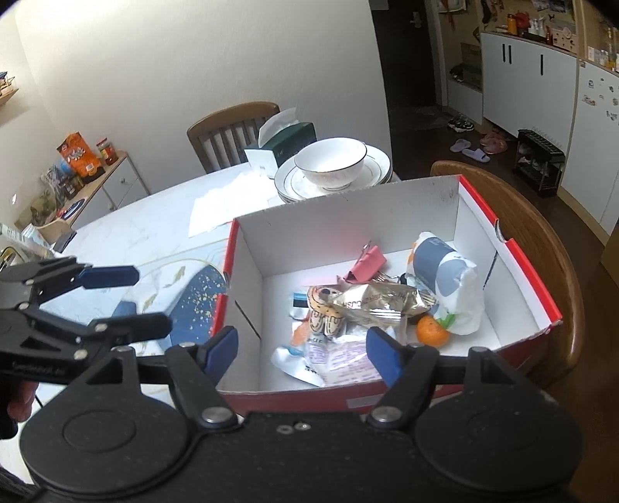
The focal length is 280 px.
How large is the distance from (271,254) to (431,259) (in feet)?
0.661

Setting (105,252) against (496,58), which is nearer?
(105,252)

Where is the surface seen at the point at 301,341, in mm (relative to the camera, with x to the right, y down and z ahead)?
(-1, 85, 309)

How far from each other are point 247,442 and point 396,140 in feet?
8.325

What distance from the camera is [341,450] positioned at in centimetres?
4.7

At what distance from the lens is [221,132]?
3.976 ft

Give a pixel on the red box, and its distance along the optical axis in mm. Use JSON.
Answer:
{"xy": [511, 248], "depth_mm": 215}

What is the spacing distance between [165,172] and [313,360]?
140.8 centimetres

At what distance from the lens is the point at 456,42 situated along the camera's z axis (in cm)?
179.3

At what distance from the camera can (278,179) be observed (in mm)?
495

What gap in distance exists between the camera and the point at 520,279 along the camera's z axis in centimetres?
20.2

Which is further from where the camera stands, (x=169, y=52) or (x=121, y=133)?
(x=121, y=133)

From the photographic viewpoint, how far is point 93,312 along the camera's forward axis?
0.450 m

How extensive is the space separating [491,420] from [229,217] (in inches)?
21.06

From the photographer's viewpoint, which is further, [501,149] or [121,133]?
[501,149]

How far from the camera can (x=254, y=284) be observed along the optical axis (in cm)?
35.9

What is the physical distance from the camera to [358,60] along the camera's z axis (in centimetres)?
103.2

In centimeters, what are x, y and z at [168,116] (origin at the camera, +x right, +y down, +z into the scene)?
(-62.6, -69.1, 111.3)
